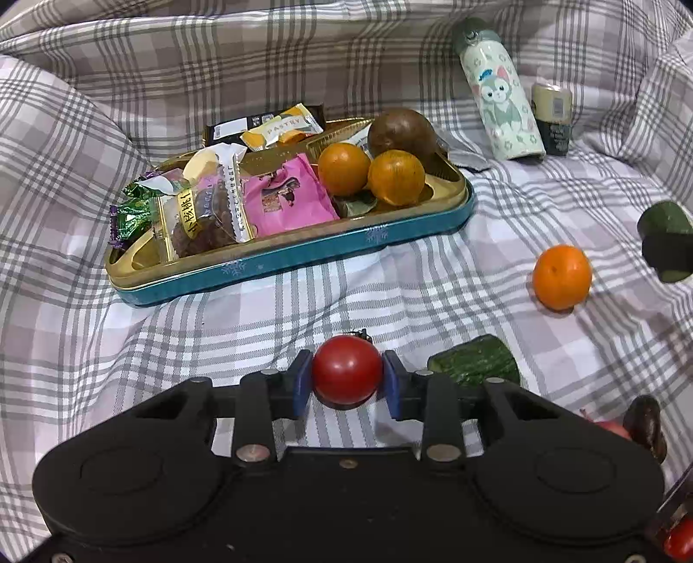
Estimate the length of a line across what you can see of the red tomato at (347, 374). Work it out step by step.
Real size: about 3.5 cm
Endpoints: (343, 333), (351, 408)
Size in the image = sqrt((351 - 343)^2 + (408 - 333)^2) = 75 px
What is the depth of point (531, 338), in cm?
16.9
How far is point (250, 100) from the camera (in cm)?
32.6
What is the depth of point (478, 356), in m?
0.133
